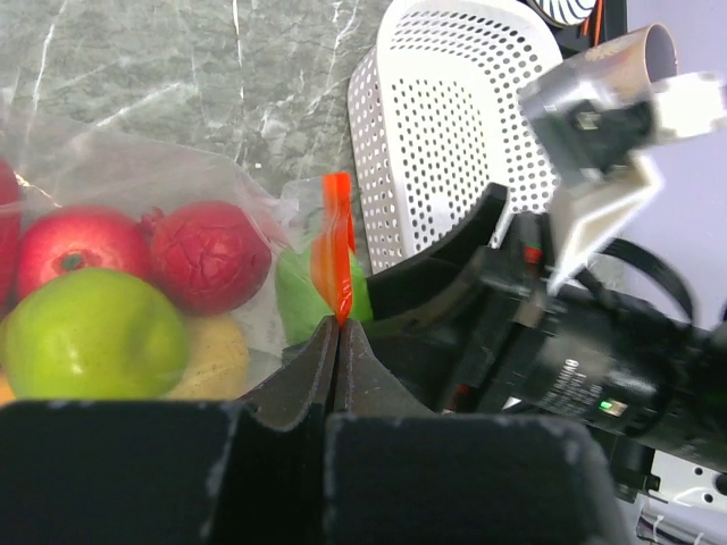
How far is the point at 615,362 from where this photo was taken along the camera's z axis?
17.2 cm

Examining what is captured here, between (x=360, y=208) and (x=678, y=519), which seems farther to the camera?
(x=678, y=519)

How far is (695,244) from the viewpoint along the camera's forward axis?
0.652m

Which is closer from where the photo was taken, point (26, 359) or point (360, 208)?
point (26, 359)

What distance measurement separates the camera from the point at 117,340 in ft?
0.696

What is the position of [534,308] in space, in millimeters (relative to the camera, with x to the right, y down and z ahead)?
(58, 11, 149)

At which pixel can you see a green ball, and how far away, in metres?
[92,334], 0.205 metres

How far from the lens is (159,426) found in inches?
1.27

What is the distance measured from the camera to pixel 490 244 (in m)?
0.213

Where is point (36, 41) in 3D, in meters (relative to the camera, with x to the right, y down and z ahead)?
(-0.201, -0.145, 0.273)

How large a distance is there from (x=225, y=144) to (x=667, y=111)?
0.290 metres

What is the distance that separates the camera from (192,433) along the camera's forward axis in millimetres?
32

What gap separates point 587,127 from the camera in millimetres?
141

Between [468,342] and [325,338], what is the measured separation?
0.216 ft

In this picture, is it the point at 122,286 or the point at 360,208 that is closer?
the point at 122,286

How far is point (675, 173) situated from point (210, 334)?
71.7 cm

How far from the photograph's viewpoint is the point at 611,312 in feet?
0.594

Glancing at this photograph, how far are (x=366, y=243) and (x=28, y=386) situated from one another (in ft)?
0.887
